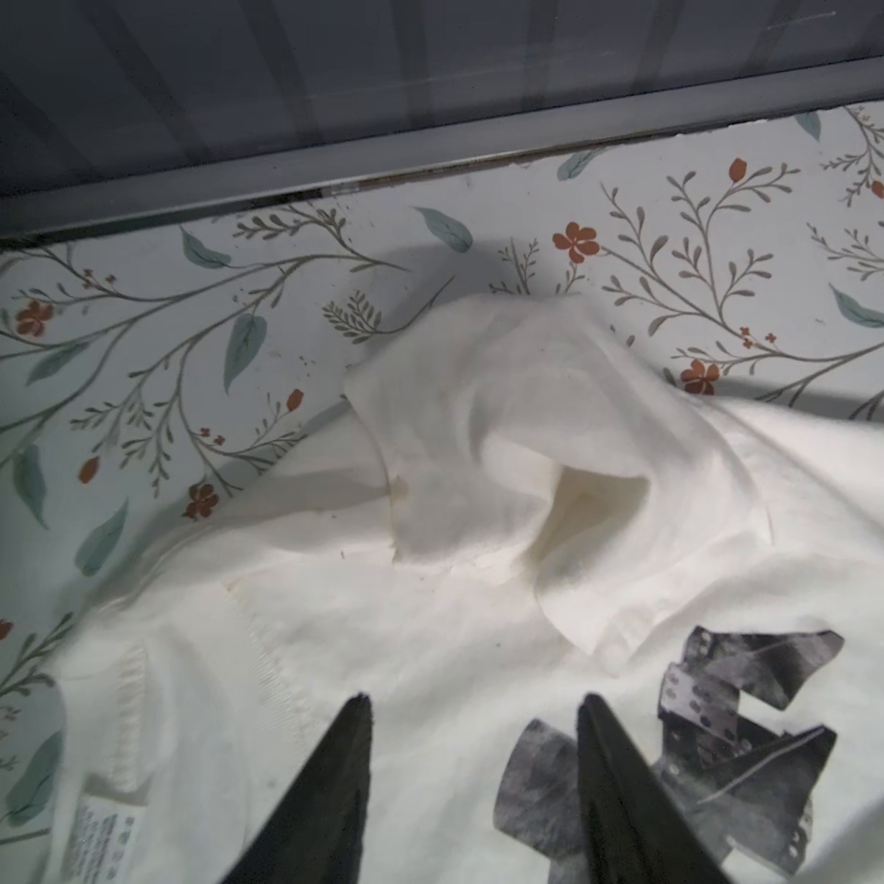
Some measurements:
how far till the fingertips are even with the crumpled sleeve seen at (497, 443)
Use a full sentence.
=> In the gripper's forward direction, the gap from the tips to the crumpled sleeve seen at (497, 443) measures 3.0 inches.
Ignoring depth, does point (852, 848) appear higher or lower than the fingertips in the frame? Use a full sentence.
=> Point (852, 848) is lower in the frame.
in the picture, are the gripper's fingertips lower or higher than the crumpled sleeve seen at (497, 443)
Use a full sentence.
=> The gripper's fingertips are lower in the picture.
